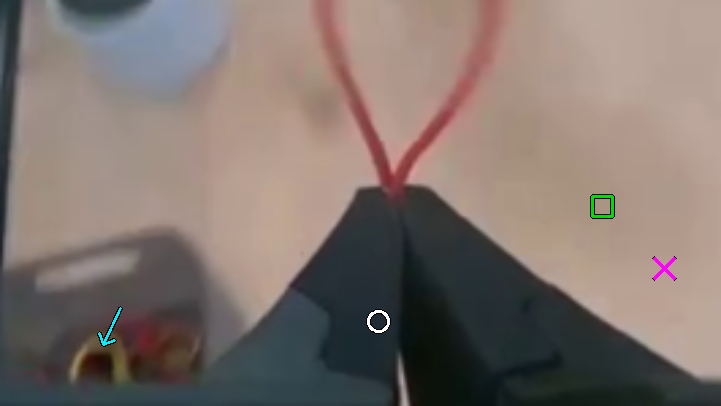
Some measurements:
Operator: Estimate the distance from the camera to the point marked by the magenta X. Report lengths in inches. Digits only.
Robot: 15.6
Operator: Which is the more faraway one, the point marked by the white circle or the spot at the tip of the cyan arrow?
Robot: spot at the tip of the cyan arrow
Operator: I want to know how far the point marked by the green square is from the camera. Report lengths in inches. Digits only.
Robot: 16.4
